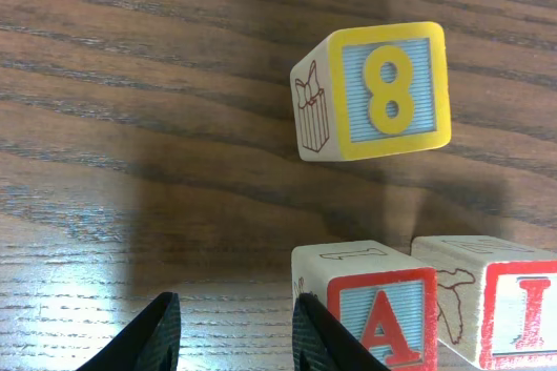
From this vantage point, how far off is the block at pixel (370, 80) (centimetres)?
About 7.9 centimetres from the camera.
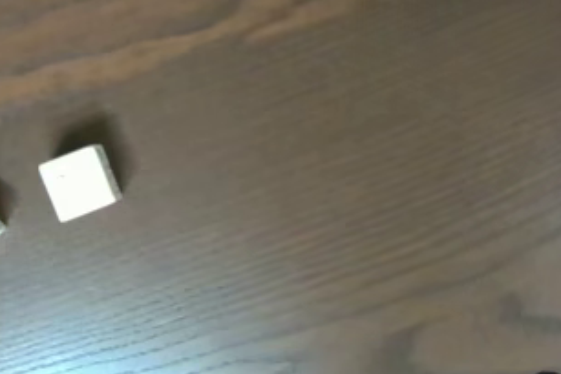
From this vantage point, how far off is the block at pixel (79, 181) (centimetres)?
About 29.2 centimetres from the camera.
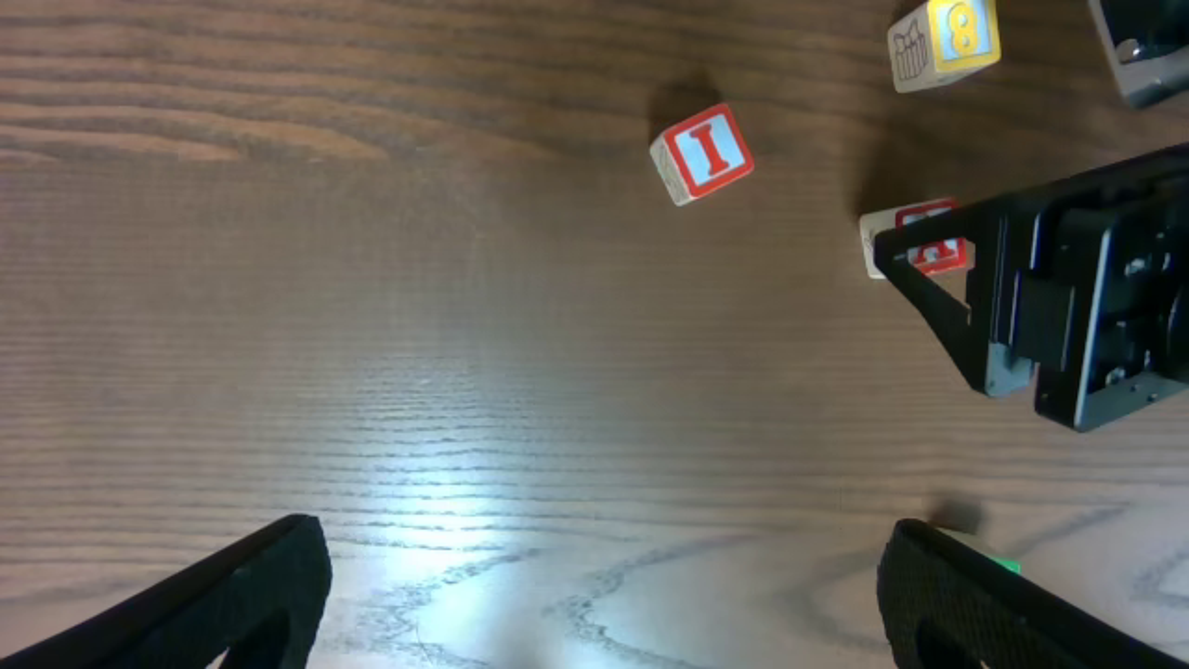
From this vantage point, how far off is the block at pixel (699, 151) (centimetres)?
About 24.2 centimetres from the camera.
